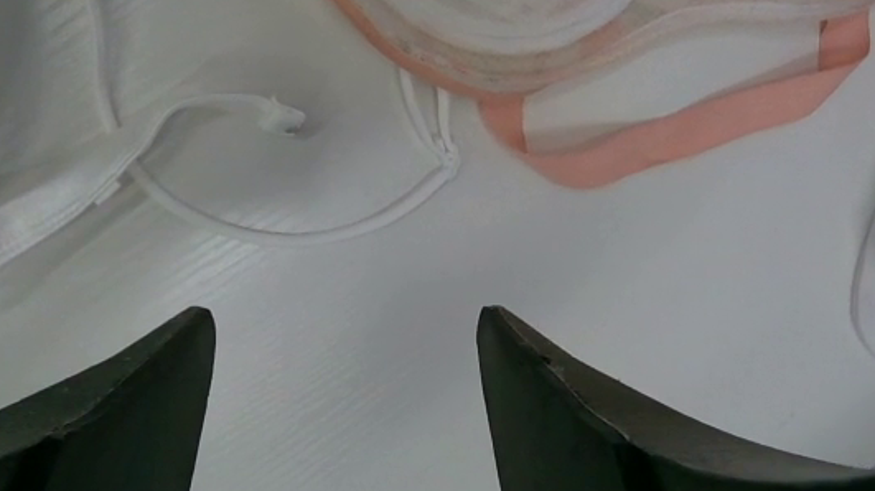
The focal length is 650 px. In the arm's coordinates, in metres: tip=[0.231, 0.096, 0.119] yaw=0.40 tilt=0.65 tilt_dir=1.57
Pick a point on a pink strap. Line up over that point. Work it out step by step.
Pink strap: pixel (720, 119)
Spot straight below the gripper: (267, 209)
Gap right in the image ≈ 0.206 m
Gap up in the image ≈ 0.030 m
Image right, in the arm's axes = (cos(yaw), sin(yaw)) = (cos(0.40), sin(0.40)) = (0.921, 0.389)
Image up, in the arm's axes = (-sin(yaw), cos(yaw)) = (-0.389, 0.921)
Move = gap right × image right + gap up × image up = 0.206 × (0.921, 0.389) + 0.030 × (-0.389, 0.921) = (0.178, 0.108) m
New position = tip + move = (0.231, 0.096) + (0.178, 0.108) = (0.409, 0.204) m
Length of the move = √(0.178² + 0.108²) = 0.208 m
Lined up already (within 0.02 m)? 0.208 ≥ 0.02, so no
